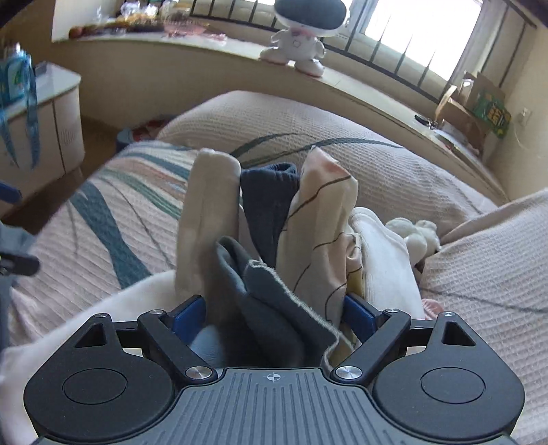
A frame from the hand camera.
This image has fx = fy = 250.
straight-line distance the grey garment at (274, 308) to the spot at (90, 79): 131.7 cm
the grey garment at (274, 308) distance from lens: 11.5 cm
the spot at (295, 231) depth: 16.0 cm
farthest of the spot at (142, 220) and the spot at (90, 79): the spot at (90, 79)
